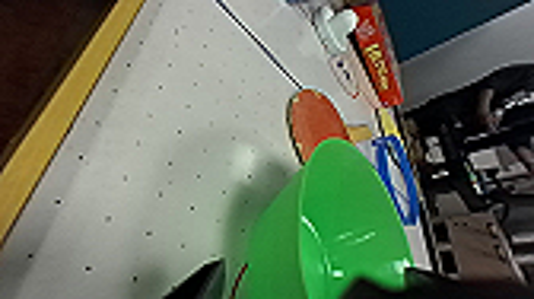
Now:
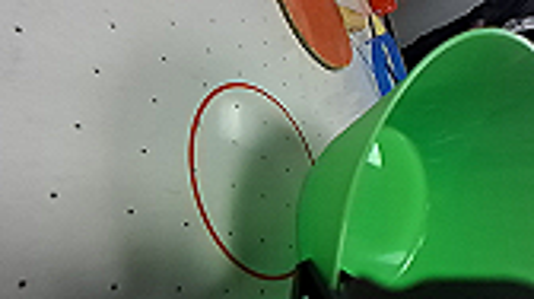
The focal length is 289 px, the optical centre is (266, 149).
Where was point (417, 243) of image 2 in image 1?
out of view
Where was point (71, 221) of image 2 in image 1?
out of view
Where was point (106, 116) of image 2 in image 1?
out of view
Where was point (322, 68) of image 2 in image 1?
hidden
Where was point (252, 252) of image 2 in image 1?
out of view
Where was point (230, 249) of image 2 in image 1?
out of view
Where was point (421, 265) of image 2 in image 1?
out of view
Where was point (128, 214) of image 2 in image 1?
out of view
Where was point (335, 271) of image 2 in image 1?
on the gripper
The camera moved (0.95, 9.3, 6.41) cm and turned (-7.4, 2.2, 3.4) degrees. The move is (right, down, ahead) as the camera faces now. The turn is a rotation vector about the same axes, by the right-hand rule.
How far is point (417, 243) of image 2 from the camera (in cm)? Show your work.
In image 1: out of view, so can't triangulate
Estimated depth ≈ 19.3 cm
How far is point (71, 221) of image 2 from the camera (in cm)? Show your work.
In image 1: out of view, so can't triangulate
Estimated depth ≈ 9.2 cm
